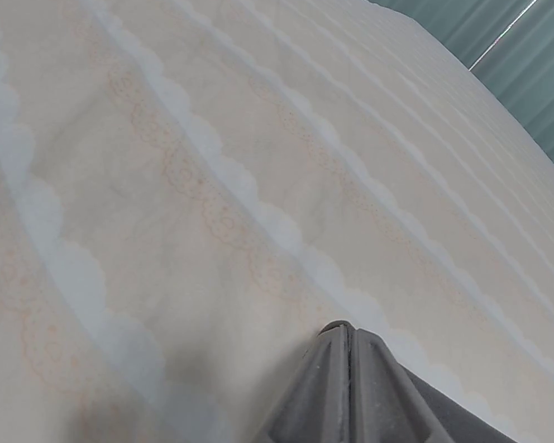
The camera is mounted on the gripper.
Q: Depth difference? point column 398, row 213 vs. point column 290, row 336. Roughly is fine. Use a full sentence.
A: Subtracting the depth of point column 290, row 336 from that of point column 398, row 213 gives 0.07 m.
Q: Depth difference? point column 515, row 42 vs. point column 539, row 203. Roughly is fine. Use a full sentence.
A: Subtracting the depth of point column 539, row 203 from that of point column 515, row 42 gives 0.55 m.
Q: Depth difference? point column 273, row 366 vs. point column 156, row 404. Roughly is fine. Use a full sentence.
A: Subtracting the depth of point column 156, row 404 from that of point column 273, row 366 gives 0.02 m.
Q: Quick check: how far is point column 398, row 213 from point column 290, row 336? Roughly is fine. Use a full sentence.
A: The distance separating point column 398, row 213 and point column 290, row 336 is roughly 0.11 m.
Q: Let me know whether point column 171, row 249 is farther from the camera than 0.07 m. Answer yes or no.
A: yes
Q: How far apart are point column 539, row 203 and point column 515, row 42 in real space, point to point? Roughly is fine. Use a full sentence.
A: Between point column 539, row 203 and point column 515, row 42, the distance is 1.19 m.
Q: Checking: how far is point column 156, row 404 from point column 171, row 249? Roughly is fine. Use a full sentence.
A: Taking depth into account, point column 156, row 404 and point column 171, row 249 are 0.05 m apart.
